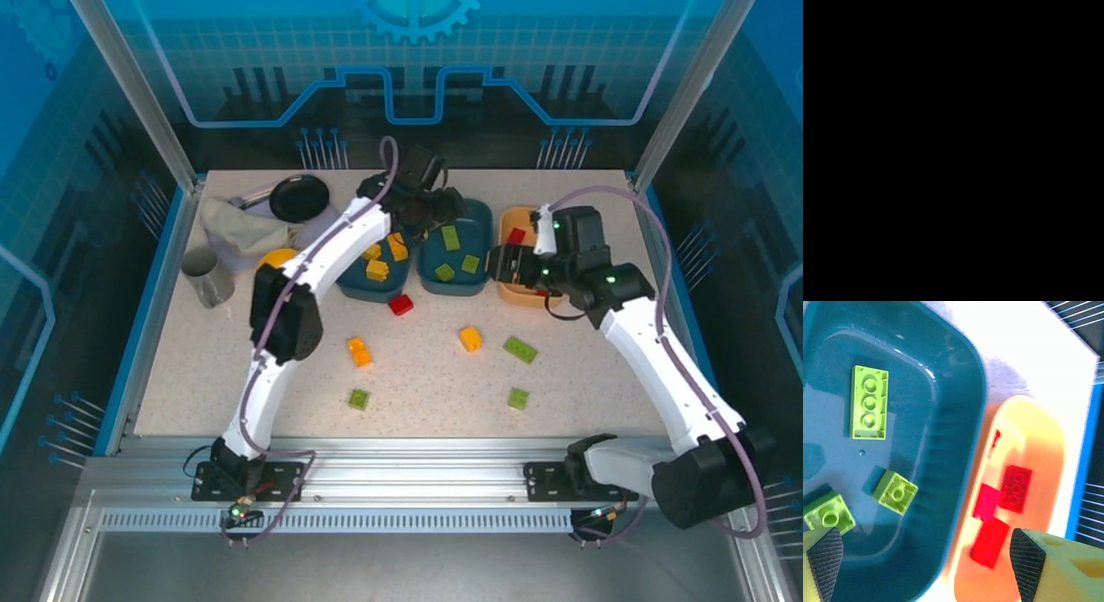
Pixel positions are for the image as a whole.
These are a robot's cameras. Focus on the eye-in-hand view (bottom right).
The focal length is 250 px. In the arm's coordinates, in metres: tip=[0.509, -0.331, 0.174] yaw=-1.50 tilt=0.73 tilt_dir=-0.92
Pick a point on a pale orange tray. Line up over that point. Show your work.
Pale orange tray: pixel (1039, 421)
Where the gripper would land: (823, 476)
Gap right in the picture ≈ 0.260 m
Gap up in the picture ≈ 0.053 m
Picture right, in the arm's axes = (cos(yaw), sin(yaw)) = (cos(-1.50), sin(-1.50)) = (0.071, -0.997)
Picture up, in the arm's axes = (-sin(yaw), cos(yaw)) = (0.997, 0.071)
Move = gap right × picture right + gap up × picture up = 0.260 × (0.071, -0.997) + 0.053 × (0.997, 0.071) = (0.071, -0.255) m
Target = tip + move = (0.509, -0.331) + (0.071, -0.255) = (0.580, -0.586) m
Distance to move = √(0.071² + (-0.255)²) = 0.265 m
Lined up to begin with (within 0.02 m)? 0.265 ≥ 0.02, so no
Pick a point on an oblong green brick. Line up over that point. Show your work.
Oblong green brick: pixel (871, 402)
Where the gripper would land: (823, 476)
Gap right in the picture ≈ 0.042 m
Gap up in the picture ≈ 0.066 m
Picture right, in the arm's axes = (cos(yaw), sin(yaw)) = (cos(-1.50), sin(-1.50)) = (0.071, -0.997)
Picture up, in the arm's axes = (-sin(yaw), cos(yaw)) = (0.997, 0.071)
Move = gap right × picture right + gap up × picture up = 0.042 × (0.071, -0.997) + 0.066 × (0.997, 0.071) = (0.069, -0.037) m
Target = tip + move = (0.509, -0.331) + (0.069, -0.037) = (0.578, -0.368) m
Distance to move = √(0.069² + (-0.037)²) = 0.078 m
Lined up to begin with (within 0.02 m)? 0.078 ≥ 0.02, so no
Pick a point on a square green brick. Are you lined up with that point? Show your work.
Square green brick: pixel (896, 492)
Where the gripper would land: (823, 476)
Gap right in the picture ≈ 0.066 m
Gap up in the picture ≈ -0.021 m
Picture right, in the arm's axes = (cos(yaw), sin(yaw)) = (cos(-1.50), sin(-1.50)) = (0.071, -0.997)
Picture up, in the arm's axes = (-sin(yaw), cos(yaw)) = (0.997, 0.071)
Move = gap right × picture right + gap up × picture up = 0.066 × (0.071, -0.997) + (-0.021) × (0.997, 0.071) = (-0.016, -0.067) m
Target = tip + move = (0.509, -0.331) + (-0.016, -0.067) = (0.493, -0.398) m
Distance to move = √((-0.016)² + (-0.067)²) = 0.069 m
Lined up (within 0.02 m)? 0.069 ≥ 0.02, so no
